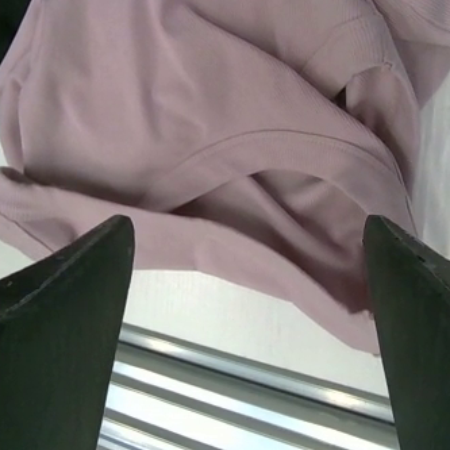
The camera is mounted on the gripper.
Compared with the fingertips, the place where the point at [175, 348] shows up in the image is lower.
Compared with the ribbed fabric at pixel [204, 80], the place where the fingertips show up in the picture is lower.
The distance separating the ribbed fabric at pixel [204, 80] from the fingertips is 164 millimeters.
